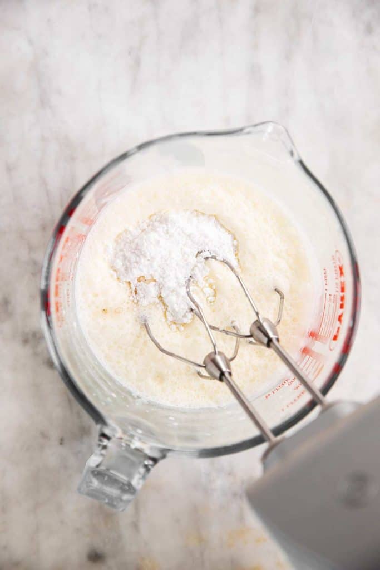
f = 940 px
### Not the length, the width: how wide is the whipped cream mixture located at (159, 276)?
0.151 m

### The icing sugar pile located at (171, 259) width?
0.072 m

### teleop here, will the glass rim located at (63, 226) fit between the pads at 0.13 m open?
No

### Any idea how wide the glass measuring jug located at (197, 427) is?
0.193 m

